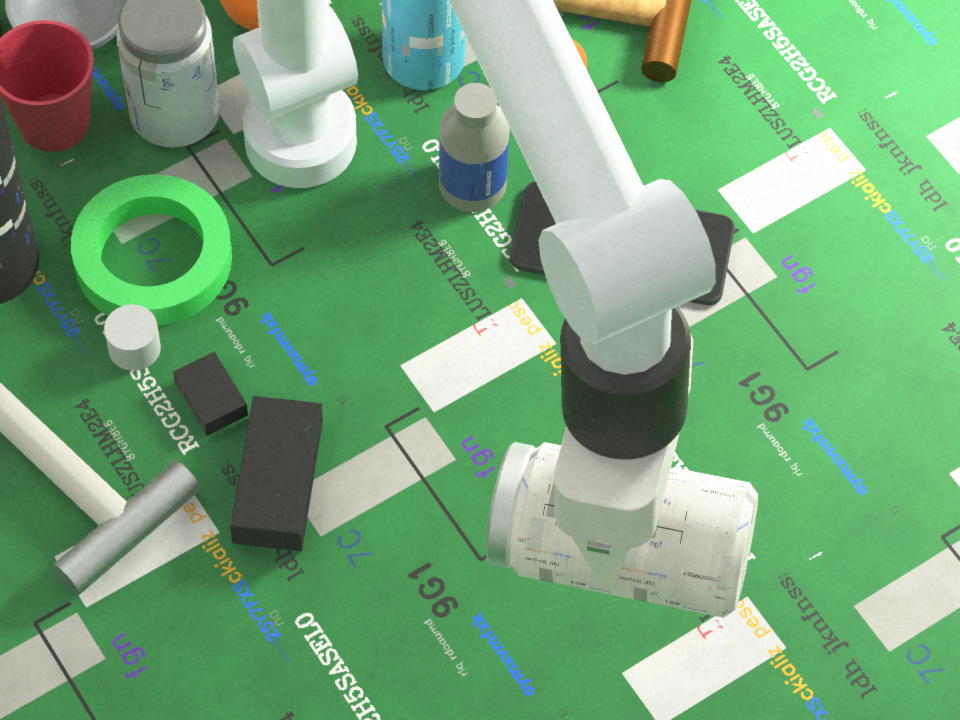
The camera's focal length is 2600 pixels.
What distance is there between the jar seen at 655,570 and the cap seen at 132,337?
0.48 m.
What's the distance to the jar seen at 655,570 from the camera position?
1.52 m.
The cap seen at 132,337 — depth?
1.82 m.
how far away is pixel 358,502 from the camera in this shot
1.79 m.
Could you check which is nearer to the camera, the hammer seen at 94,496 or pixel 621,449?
Pixel 621,449.
